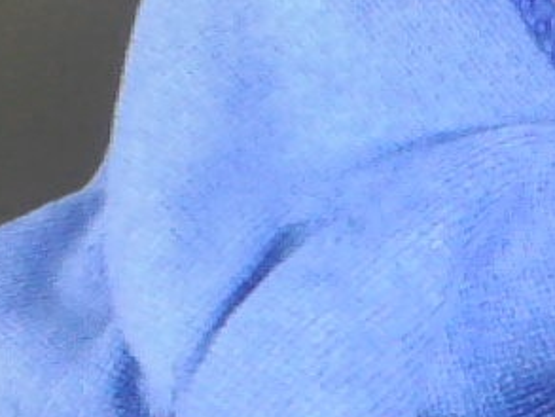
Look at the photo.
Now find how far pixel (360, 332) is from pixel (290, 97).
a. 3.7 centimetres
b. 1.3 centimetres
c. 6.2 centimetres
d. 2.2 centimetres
a.
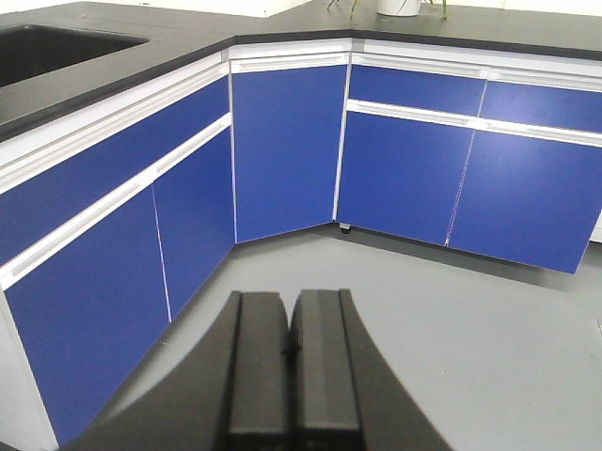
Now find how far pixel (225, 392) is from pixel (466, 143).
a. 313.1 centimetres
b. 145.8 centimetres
b.
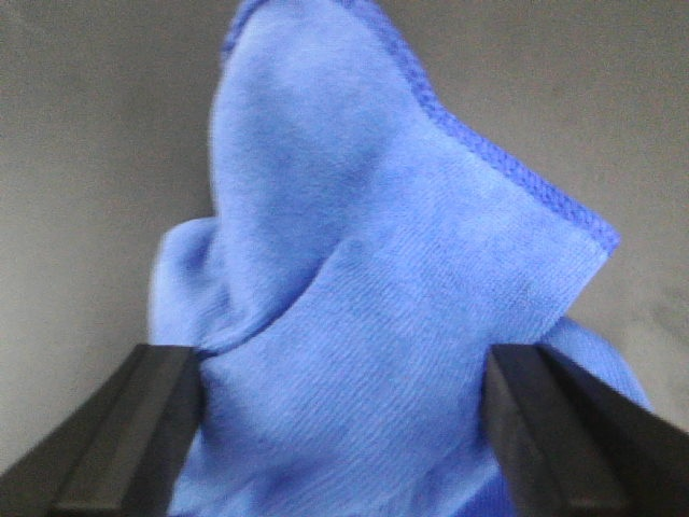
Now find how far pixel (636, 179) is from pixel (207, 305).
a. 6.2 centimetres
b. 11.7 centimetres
b.
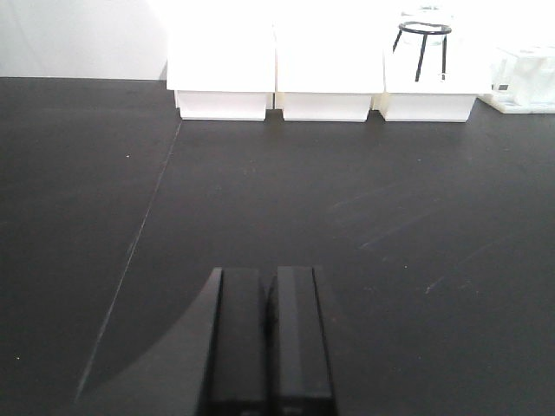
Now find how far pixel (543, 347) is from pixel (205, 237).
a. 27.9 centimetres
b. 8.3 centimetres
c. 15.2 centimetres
a.
